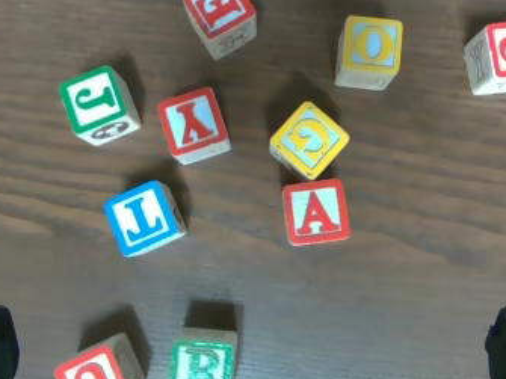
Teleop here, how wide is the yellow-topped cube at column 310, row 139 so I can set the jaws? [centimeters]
around 3.0 cm
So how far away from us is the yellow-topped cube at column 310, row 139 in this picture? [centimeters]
around 24.8 cm
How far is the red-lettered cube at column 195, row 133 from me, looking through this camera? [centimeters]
around 25.0 cm
